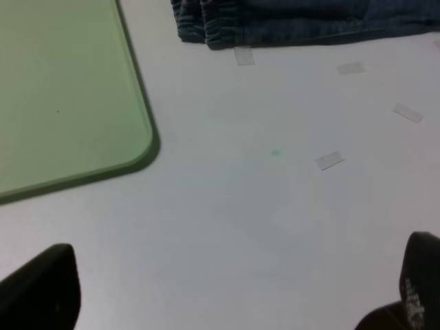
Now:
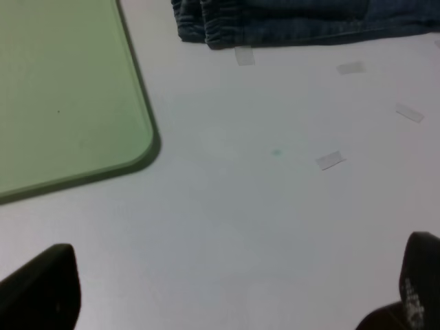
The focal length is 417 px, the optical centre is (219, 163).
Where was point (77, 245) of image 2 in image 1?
[77, 245]
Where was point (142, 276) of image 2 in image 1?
[142, 275]
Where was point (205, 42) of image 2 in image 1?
[205, 42]
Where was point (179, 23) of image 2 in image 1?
[179, 24]
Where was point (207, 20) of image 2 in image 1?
[207, 20]
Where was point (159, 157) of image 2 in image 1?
[159, 156]
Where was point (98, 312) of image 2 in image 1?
[98, 312]
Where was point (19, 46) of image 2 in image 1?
[19, 46]
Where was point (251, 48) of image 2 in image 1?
[251, 48]
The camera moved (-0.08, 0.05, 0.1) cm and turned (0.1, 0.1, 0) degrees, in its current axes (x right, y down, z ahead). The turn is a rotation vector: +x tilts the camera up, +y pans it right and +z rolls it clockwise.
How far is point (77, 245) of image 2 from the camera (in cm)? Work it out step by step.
Same point in image 1: (77, 245)
Lens distortion: small
Without the rotation = (77, 245) rotated by (-0.1, -0.1, 0) degrees = (76, 246)
Shift in x = 76 - 77 = -1 px, too small to triangulate
Estimated depth ≈ 35.7 cm
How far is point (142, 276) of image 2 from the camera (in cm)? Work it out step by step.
Same point in image 1: (142, 275)
Lens distortion: small
Without the rotation = (142, 275) rotated by (-0.1, -0.1, 0) degrees = (141, 276)
Shift in x = 141 - 142 = -1 px, too small to triangulate
Estimated depth ≈ 34.6 cm
